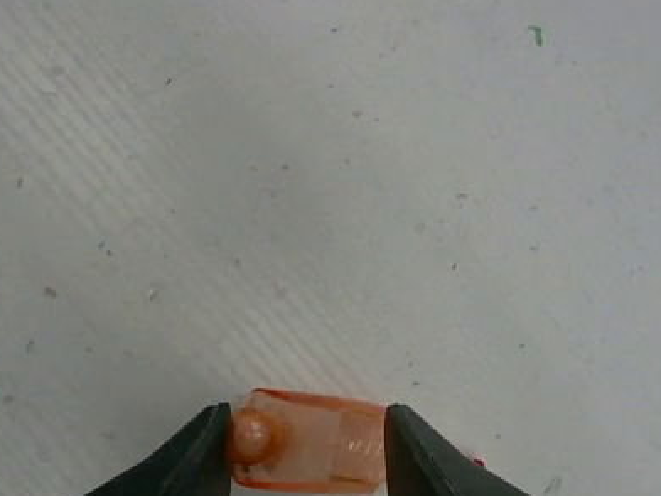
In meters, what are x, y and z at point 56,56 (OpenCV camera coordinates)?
(-0.082, -0.057, 0.202)

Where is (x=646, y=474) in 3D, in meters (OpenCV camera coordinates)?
(0.110, 0.078, 0.225)

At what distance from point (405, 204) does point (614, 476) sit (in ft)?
0.384

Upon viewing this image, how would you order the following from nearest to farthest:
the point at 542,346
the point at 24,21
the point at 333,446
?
the point at 333,446 < the point at 24,21 < the point at 542,346

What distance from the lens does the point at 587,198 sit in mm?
240

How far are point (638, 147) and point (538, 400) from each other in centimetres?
10.2

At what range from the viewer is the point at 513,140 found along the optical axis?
0.775ft

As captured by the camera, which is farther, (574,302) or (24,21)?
(574,302)

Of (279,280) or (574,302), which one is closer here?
(279,280)

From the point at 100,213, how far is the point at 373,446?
4.14 inches

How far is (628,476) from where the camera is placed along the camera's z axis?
0.223 metres

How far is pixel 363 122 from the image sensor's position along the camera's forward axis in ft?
0.732

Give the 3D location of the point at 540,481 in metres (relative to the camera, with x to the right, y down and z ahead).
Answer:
(0.069, 0.077, 0.214)

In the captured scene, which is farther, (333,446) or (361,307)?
(361,307)

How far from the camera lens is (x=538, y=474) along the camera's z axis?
0.214 m

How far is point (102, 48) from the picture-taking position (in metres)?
0.206

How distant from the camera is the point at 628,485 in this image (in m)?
0.222

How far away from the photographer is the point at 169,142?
0.205m

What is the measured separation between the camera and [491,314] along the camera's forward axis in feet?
0.726

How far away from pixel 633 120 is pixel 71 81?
0.195 metres

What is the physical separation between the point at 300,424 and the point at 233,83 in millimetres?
108

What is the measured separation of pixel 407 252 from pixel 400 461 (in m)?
0.103

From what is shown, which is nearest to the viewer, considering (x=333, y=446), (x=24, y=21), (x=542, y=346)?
(x=333, y=446)
